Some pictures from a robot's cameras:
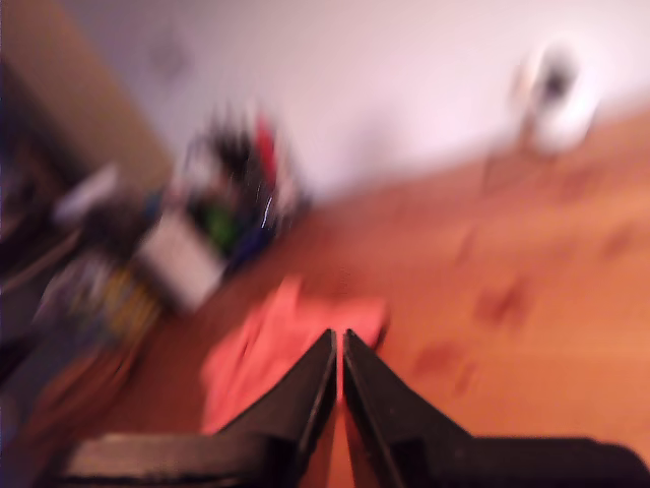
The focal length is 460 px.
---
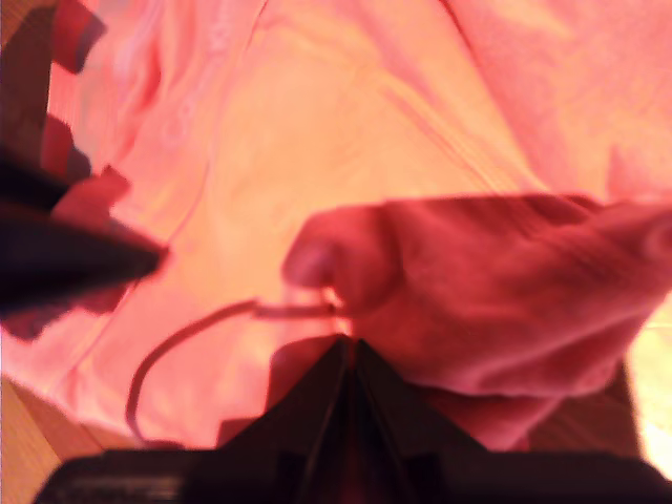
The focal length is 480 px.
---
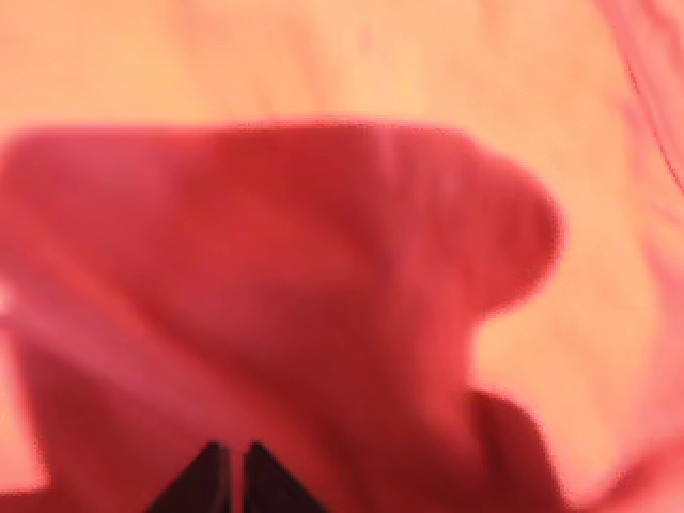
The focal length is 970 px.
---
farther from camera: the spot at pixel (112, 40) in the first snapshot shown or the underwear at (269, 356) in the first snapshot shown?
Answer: the spot at pixel (112, 40) in the first snapshot shown
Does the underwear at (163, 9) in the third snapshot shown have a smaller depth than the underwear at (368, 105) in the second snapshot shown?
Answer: no
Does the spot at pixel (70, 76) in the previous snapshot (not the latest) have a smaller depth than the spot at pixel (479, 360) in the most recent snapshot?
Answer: no
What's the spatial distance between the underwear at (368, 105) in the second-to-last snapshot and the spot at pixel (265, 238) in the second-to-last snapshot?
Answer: approximately 5 cm
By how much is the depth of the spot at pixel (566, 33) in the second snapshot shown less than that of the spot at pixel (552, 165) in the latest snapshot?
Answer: 4 cm
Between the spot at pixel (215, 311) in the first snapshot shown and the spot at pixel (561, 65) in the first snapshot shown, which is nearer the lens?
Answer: the spot at pixel (561, 65) in the first snapshot shown
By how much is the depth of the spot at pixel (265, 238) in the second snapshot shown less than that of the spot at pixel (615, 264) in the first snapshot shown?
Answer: 23 cm
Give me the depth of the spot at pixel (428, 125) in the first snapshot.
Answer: approximately 86 cm
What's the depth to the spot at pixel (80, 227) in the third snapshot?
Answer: approximately 17 cm
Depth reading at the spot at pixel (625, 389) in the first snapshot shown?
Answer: approximately 30 cm
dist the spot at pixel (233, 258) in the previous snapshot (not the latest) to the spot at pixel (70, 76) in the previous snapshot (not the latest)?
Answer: approximately 13 cm
